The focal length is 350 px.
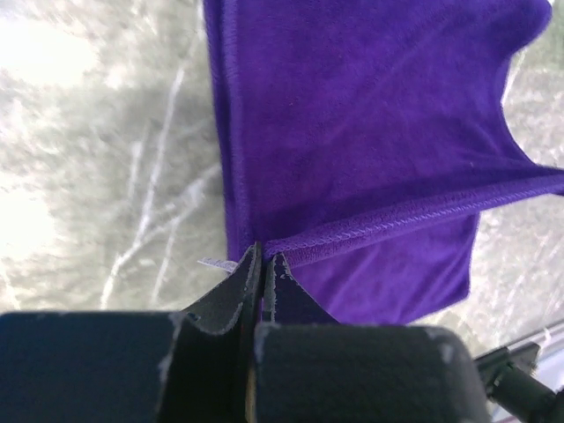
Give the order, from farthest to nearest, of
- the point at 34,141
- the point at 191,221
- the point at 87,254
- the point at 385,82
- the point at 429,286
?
1. the point at 429,286
2. the point at 385,82
3. the point at 191,221
4. the point at 87,254
5. the point at 34,141

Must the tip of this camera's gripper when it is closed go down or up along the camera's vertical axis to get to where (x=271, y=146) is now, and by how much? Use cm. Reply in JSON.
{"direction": "up", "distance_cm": 6.3}

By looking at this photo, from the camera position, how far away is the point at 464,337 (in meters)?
0.452

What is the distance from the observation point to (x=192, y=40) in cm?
19.8

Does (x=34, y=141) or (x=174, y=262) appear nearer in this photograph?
(x=34, y=141)

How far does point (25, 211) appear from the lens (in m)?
0.185

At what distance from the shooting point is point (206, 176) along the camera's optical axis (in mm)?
226

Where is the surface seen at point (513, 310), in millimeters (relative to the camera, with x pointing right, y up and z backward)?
(338, -141, -496)

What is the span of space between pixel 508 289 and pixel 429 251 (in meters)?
0.217

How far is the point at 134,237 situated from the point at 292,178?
11.2cm

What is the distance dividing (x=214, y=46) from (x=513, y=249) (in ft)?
1.445

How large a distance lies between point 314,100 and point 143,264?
159 mm

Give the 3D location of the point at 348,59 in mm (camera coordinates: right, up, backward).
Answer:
(47, 107, -237)

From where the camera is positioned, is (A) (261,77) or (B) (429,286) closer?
(A) (261,77)

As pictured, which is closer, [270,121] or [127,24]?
[127,24]

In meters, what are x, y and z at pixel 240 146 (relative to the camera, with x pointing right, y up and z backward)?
(-0.026, 0.044, -0.224)

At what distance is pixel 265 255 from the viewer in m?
0.132

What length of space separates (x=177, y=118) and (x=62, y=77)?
0.199ft

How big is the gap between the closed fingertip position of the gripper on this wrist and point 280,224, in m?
0.098

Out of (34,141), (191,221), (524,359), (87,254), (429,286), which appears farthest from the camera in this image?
(524,359)

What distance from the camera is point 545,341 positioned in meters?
0.585

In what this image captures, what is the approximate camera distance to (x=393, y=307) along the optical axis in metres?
0.343

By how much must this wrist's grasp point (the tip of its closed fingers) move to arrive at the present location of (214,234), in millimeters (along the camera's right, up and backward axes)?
(-40, 3, -92)

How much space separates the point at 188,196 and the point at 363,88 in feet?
0.482

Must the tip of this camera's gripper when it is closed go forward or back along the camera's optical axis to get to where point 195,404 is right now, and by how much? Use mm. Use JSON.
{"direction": "back", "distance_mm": 102}

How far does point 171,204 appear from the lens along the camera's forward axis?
221 millimetres

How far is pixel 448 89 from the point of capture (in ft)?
0.939
